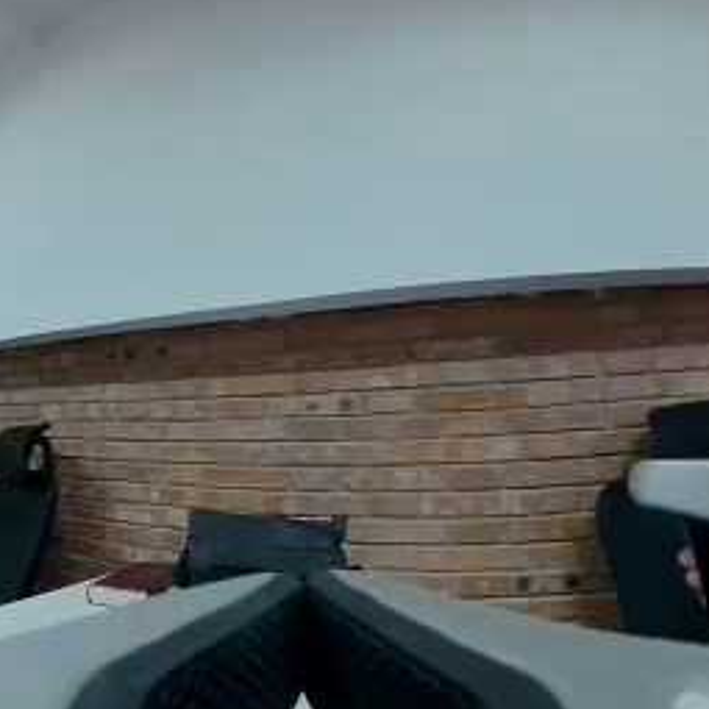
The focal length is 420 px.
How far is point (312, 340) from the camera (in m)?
1.03
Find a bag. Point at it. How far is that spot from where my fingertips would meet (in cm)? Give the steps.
Where the fingertips would meet: pixel (333, 567), depth ≈ 11.0 cm
Bag: pixel (223, 546), depth ≈ 72.6 cm
Ahead = object depth - fingertip depth = 72.6 - 11.0 = 61.6 cm
Right of the fingertips ≈ -15.5 cm
Down from the fingertips ≈ 26.0 cm
Total distance = √(ahead² + right² + down²) = √(61.6² + (-15.5)² + 26.0²) = 68.6 cm
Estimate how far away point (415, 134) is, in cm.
89.0
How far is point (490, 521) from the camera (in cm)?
83.7
